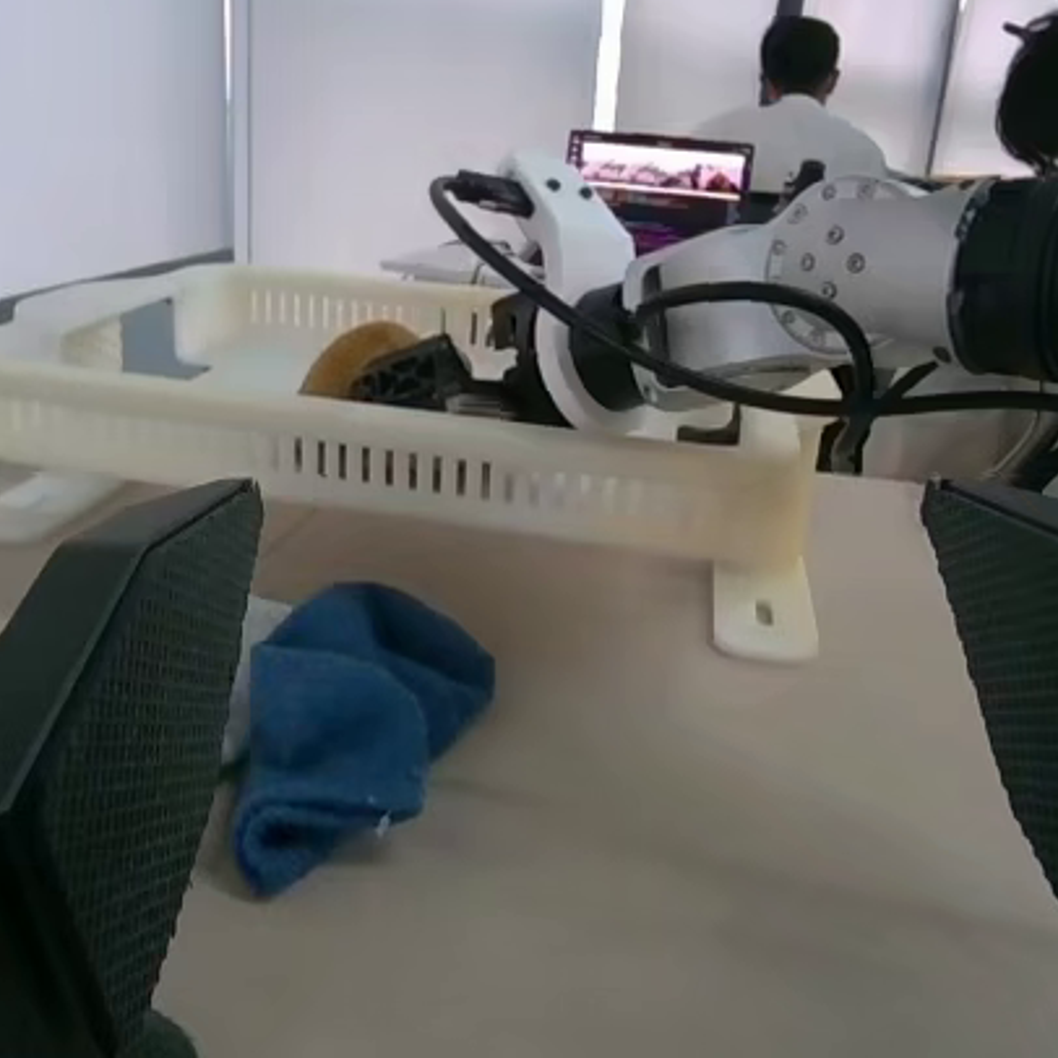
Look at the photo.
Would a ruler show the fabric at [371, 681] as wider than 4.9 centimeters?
yes
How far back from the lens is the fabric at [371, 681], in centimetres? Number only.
32.6
